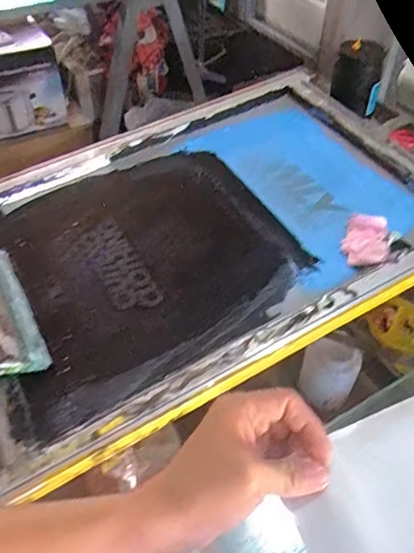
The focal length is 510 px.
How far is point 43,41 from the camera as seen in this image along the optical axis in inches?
71.53

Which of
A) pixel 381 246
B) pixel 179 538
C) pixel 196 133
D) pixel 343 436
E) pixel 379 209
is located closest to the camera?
pixel 179 538

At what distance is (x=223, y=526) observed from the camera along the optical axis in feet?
1.01

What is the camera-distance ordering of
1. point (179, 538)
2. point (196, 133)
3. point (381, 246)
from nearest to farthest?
point (179, 538) → point (381, 246) → point (196, 133)

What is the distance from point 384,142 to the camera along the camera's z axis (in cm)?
84.9

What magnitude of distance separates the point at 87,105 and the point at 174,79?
1.262ft

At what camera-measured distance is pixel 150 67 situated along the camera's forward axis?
2045 mm

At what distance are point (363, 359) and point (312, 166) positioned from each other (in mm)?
737

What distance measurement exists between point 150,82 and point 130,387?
175.9cm

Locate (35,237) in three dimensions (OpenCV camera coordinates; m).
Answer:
(-0.272, -0.063, 0.810)

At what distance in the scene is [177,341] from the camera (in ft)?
2.21

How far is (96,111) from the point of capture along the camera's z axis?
6.691 ft

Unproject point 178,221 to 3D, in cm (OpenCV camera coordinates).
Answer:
(-4.6, -9.1, 82.7)

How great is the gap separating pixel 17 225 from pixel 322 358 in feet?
3.06

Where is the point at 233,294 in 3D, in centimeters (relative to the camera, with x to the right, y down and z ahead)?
(3.8, 2.5, 71.7)

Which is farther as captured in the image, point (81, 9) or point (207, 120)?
point (81, 9)

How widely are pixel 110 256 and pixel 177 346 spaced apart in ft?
0.66

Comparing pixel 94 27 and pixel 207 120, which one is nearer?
pixel 207 120

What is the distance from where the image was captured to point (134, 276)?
2.484ft

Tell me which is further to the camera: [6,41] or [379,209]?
[6,41]

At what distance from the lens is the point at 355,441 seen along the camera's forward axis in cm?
36.8

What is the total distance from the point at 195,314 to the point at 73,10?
1.63m

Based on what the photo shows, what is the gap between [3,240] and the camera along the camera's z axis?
2.670 ft
